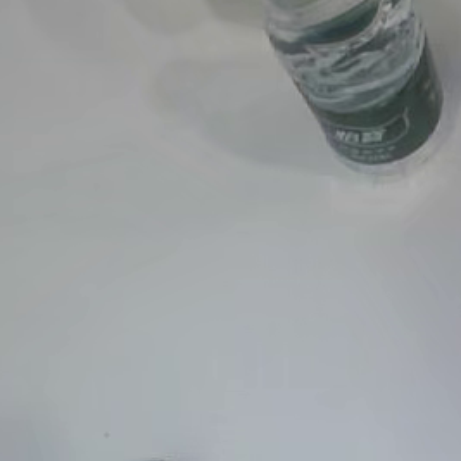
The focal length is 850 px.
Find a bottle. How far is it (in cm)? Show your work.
Position in the image: (347, 35)
Edges: (281, 57), (415, 12)
Size in pixels = √((415 - 281)² + (57 - 12)²) = 141 px
True size ≈ 5.4 cm
Distance from the camera = focal length · true size / size in pixels = 850 · 5.4 / 141 = 32.6 cm
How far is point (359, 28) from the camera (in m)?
0.308
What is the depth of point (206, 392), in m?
0.420
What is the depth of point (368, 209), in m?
0.424
